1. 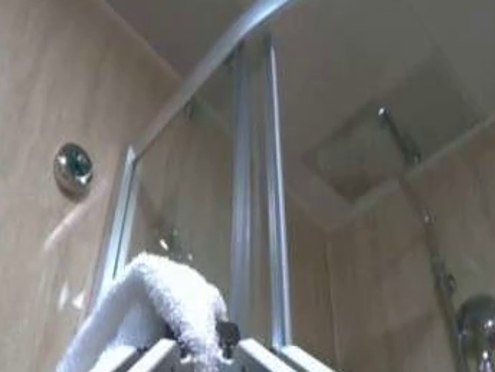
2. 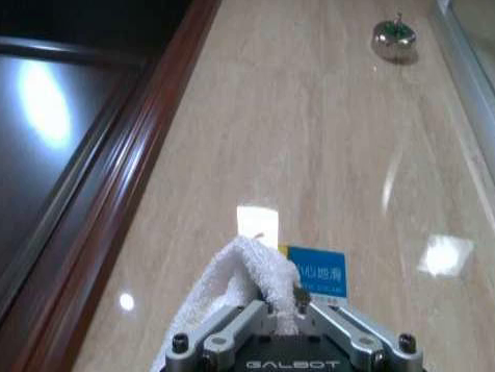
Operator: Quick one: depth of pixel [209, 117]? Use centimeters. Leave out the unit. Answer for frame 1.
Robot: 106.0
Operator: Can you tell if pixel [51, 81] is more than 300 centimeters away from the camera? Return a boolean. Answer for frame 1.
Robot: False
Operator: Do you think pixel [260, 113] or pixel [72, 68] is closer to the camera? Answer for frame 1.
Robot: pixel [260, 113]
